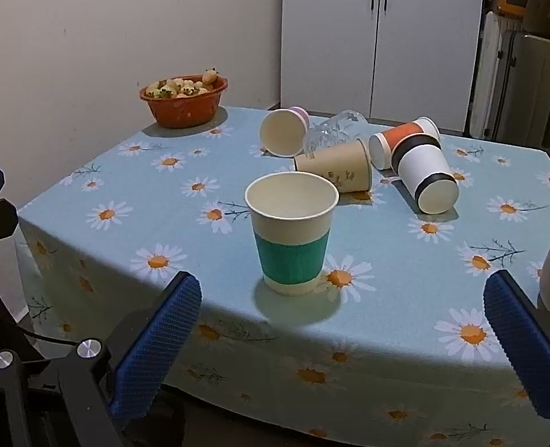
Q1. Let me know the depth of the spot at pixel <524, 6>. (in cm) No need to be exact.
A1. approx. 93 cm

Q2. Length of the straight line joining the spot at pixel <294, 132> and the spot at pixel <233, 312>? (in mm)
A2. approx. 319 mm

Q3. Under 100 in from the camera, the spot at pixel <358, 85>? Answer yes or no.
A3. yes

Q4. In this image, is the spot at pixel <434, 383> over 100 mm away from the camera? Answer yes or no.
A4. yes

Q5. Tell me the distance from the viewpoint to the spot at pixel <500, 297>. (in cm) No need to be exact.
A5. approx. 9 cm

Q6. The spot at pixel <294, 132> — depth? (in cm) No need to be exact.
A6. approx. 53 cm

